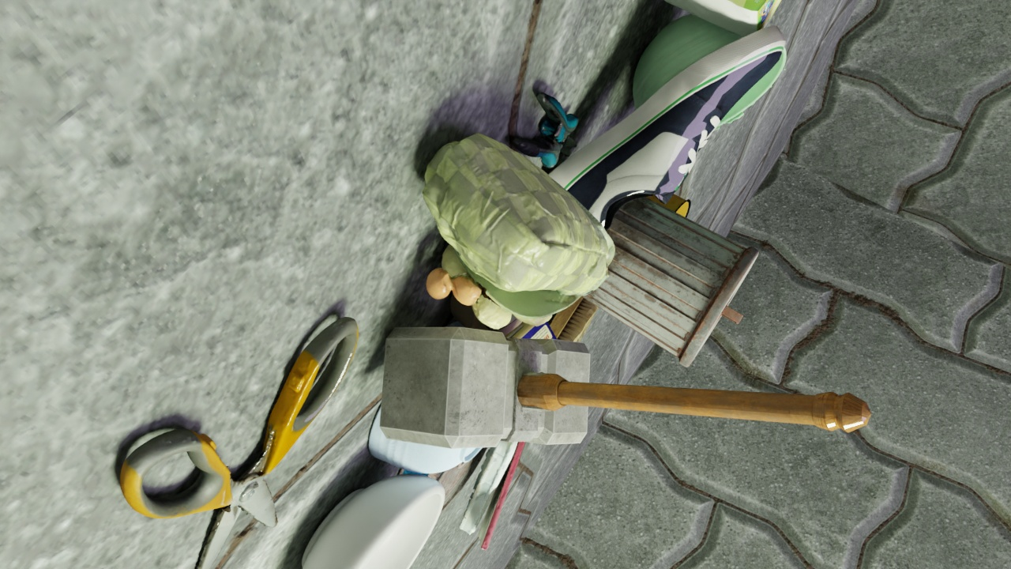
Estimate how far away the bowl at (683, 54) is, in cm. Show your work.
Endpoints: (644, 51), (756, 101)
Real span ≈ 12.1 cm
Span in the image = √((756 - 644)² + (101 - 51)²) = 123 px
Focal length ≈ 720 px
Distance = focal length · real span / span in the image = 720 · 12.1 / 123 = 70.8 cm
